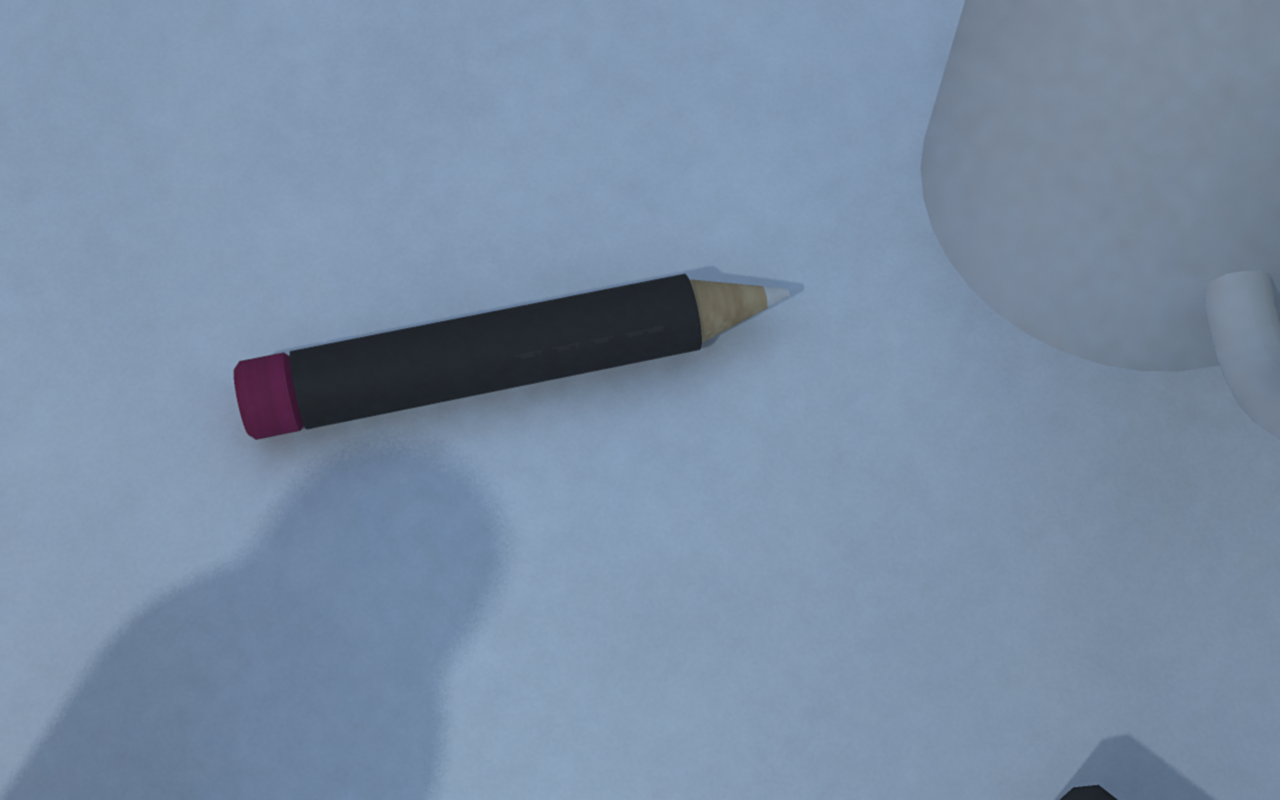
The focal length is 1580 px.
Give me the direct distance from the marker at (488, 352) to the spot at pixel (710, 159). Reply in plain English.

Estimated: 0.061 m.

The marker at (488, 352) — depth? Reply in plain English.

Roughly 0.252 m from the viewpoint.

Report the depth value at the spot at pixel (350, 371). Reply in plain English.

Depth: 0.249 m.

